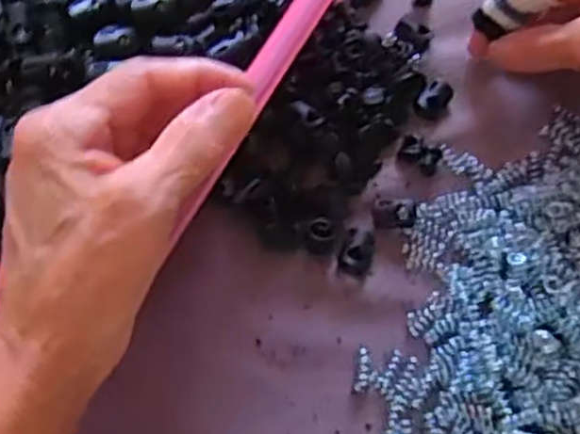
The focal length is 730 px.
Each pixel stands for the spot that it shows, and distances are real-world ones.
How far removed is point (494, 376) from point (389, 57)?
159mm

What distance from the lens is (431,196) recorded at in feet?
1.222

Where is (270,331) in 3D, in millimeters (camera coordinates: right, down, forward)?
(-10, 52, 352)

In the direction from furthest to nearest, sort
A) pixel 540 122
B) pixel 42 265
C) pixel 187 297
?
pixel 540 122 → pixel 187 297 → pixel 42 265

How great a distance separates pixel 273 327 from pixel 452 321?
0.082 meters

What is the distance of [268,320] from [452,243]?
96 mm

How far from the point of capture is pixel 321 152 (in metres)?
0.361

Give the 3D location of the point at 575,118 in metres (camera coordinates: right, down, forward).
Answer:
(0.144, -0.052, 0.385)

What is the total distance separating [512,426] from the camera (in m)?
0.343

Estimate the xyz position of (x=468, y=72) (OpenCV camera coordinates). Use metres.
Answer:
(0.093, -0.077, 0.387)

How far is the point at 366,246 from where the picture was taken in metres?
0.358

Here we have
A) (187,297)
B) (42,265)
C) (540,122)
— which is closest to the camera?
(42,265)

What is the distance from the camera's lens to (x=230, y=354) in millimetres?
348

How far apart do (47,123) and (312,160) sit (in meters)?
0.160

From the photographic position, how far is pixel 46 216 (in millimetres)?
222

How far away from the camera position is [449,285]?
36.0cm

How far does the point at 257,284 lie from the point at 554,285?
0.134m

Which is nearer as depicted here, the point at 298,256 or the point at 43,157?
the point at 43,157

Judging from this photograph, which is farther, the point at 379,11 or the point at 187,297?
the point at 379,11

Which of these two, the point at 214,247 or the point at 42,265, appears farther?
the point at 214,247

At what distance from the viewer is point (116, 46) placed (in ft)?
1.036

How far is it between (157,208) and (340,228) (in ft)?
0.501

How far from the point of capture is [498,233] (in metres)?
0.360
